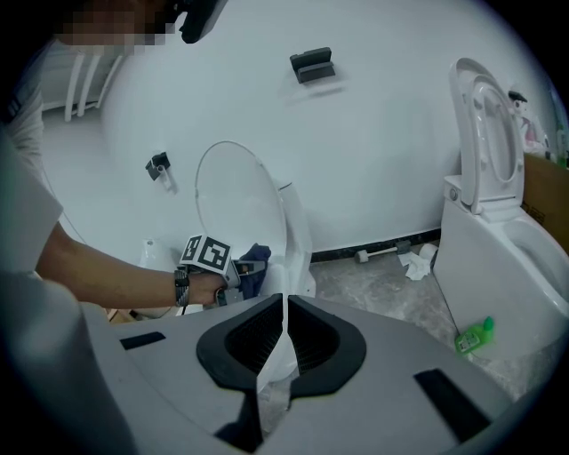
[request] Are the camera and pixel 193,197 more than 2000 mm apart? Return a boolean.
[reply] False
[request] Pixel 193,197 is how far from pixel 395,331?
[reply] 1097 mm
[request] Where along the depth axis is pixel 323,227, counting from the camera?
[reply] 776 mm or so.
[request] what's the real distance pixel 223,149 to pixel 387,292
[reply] It comes to 932 mm.
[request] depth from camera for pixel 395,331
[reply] Somewhere near 47 mm.
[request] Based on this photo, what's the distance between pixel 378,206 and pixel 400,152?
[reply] roughly 303 mm
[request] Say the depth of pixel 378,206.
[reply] The camera is 647 mm from pixel 378,206.
